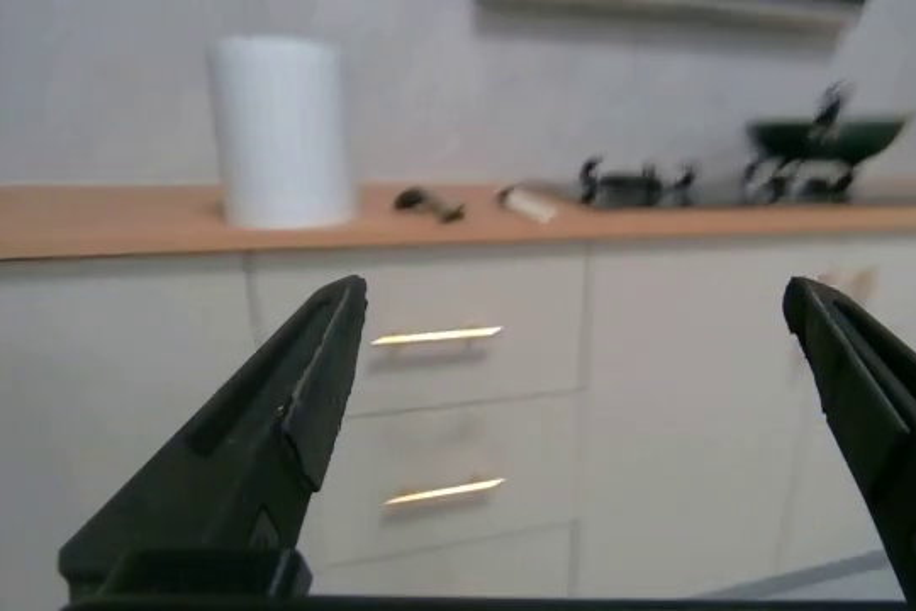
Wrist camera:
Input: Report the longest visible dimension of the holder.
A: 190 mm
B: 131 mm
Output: A: 190 mm
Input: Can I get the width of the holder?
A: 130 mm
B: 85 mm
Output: A: 130 mm
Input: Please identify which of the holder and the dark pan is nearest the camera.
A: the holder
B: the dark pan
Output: A: the holder
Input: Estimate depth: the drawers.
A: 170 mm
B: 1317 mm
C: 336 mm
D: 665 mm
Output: D: 665 mm
